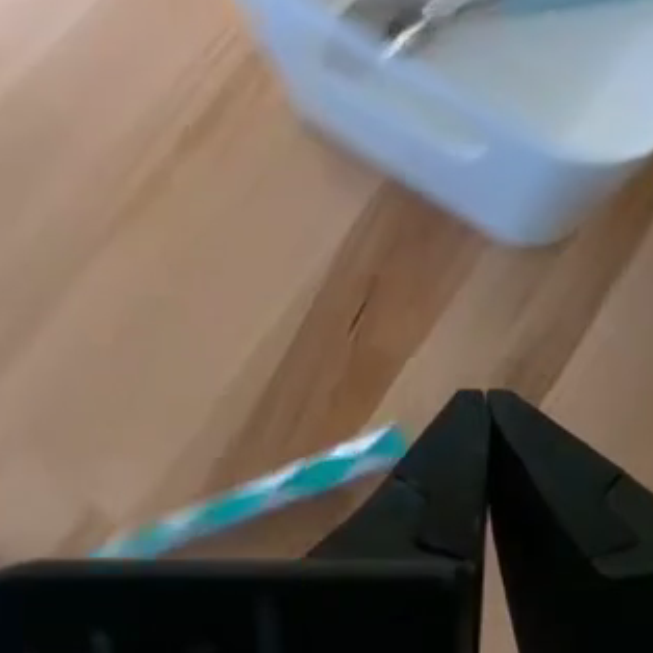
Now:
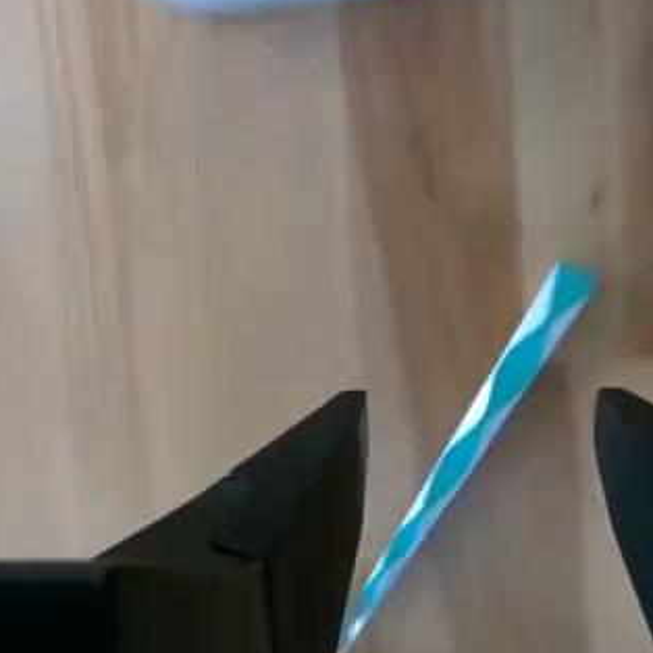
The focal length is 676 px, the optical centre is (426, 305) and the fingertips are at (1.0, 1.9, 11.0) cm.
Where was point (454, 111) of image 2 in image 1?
[404, 286]
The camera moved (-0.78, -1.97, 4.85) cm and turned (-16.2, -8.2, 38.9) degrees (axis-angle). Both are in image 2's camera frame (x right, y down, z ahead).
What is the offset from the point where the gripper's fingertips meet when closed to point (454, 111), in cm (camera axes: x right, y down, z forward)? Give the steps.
Same point in image 1: (404, 286)
Lens distortion: small
With the camera's turn undone = (404, 286) rotated by (16.2, 8.2, -38.9) degrees = (423, 89)
Parallax in x = 423 - 454 = -31 px
Pixels from centre = 423 - 426 = -3 px
Depth = (focal length * move right - pixels from centre * move ahead) / parallax = (676 * (-0.78) - (-3) * 4.85) / (-31) = (-527.28 - (-14.55)) / (-31) = -512.73 / (-31) = 16.5 cm
Right of the camera = (x - centre x) * depth / focal length = (454 - 426) * 16.5 / 676 = 0.7 cm
Down from the camera = (y - centre y) * depth / focal length = (111 - 305) * 16.5 / 676 = -4.7 cm
Offset = (right, down, depth) - fingertips = (0.7, -4.7, 16.5) - (1.0, 1.9, 11.0) = (-0.3, -6.6, 5.5) cm
Is that point where the fingertips would close? no
